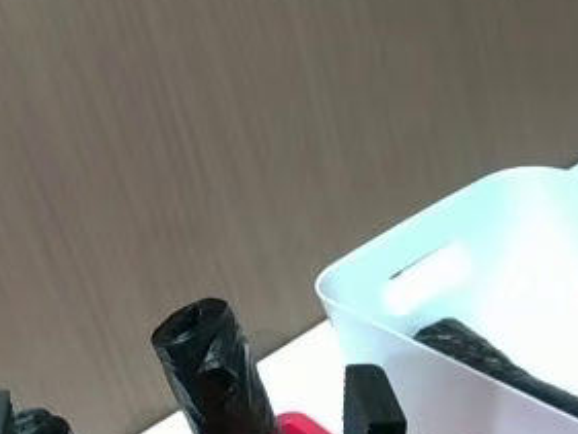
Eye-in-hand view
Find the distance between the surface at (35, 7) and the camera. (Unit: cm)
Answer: 50.6 cm
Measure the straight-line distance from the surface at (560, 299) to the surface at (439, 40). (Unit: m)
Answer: 0.241 m
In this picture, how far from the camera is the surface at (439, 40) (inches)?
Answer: 28.2 in
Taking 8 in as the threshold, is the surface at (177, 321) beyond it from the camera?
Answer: yes
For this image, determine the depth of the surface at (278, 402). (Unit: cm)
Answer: 61.7 cm
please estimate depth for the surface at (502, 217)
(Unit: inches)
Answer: 23.6 in
